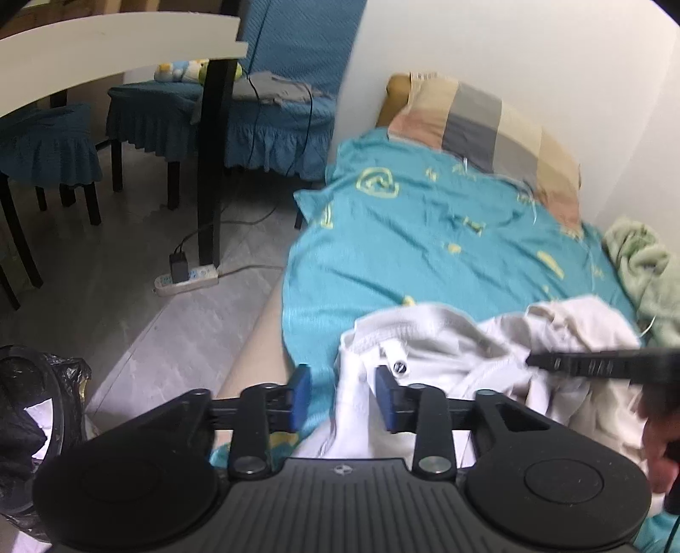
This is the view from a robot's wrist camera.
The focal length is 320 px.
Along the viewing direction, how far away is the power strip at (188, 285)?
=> 773 mm
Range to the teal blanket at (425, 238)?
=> 423 mm
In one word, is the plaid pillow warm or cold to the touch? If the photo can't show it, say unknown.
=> Unknown
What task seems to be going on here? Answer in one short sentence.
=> Someone seems to be handling or folding white clothing on the bed with grippers.
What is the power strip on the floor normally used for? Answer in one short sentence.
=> It is used to plug several electrical devices into one wall outlet.
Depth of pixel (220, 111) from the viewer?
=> 556 mm
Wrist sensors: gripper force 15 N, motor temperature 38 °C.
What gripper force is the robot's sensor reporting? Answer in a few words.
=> 15 N
